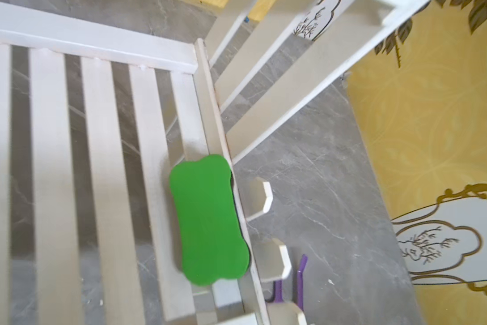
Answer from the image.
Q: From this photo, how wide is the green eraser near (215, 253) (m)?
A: 0.035
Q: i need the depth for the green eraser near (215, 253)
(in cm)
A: 17.2
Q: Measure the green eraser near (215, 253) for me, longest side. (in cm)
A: 6.9
